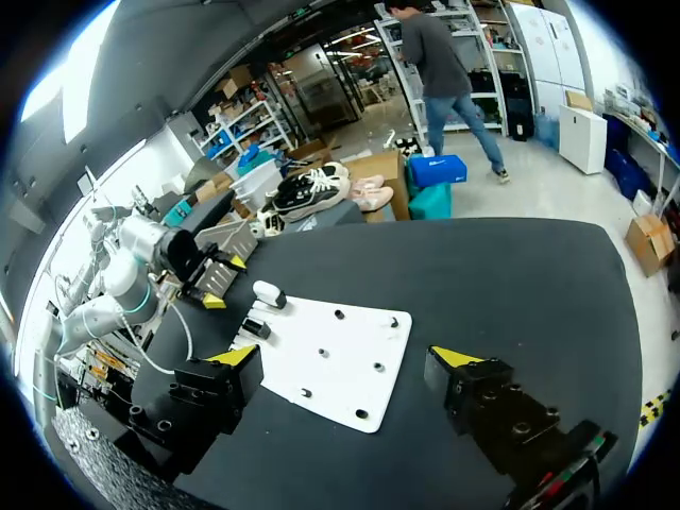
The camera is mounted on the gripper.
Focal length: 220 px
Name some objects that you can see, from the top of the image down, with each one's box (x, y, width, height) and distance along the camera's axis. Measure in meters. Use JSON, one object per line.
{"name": "cardboard box", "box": [288, 138, 47, 36], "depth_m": 2.574}
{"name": "cardboard box", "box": [345, 151, 65, 71], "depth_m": 1.125}
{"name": "blue box", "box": [410, 155, 58, 33], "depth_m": 1.139}
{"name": "black sneaker", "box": [277, 162, 73, 31], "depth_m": 0.821}
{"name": "black sneaker", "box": [273, 169, 78, 53], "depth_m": 0.777}
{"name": "cardboard box", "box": [196, 172, 38, 31], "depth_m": 2.044}
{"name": "pink sneaker", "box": [352, 175, 33, 16], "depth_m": 0.981}
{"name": "pink sneaker", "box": [352, 187, 42, 25], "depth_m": 0.887}
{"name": "gray plastic crate", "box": [194, 221, 63, 78], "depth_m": 0.533}
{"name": "white pegboard", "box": [233, 296, 179, 138], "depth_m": 0.269}

